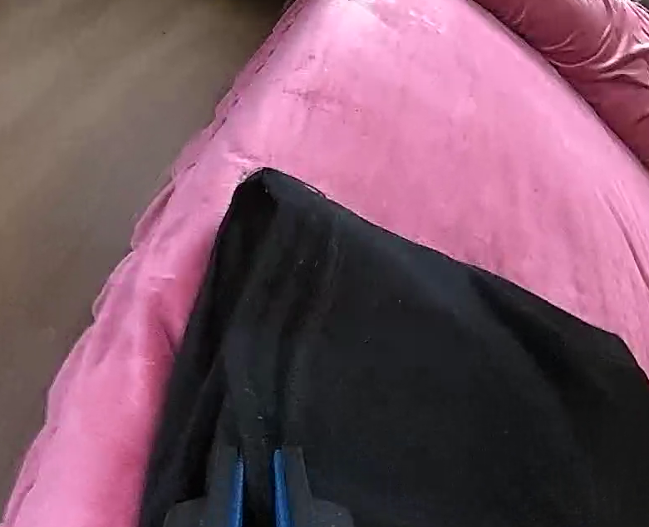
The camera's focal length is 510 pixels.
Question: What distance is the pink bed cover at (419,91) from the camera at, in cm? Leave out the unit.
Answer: 50.3

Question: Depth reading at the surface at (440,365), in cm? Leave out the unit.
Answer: 25.0

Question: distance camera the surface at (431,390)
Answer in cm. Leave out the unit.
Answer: 23.9

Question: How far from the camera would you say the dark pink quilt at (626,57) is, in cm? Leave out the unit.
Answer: 107.5

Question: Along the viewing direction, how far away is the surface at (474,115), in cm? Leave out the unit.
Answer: 54.5

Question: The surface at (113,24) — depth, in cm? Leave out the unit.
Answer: 109.4

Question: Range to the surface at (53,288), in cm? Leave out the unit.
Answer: 66.7

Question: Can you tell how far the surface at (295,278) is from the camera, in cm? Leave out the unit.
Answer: 22.6

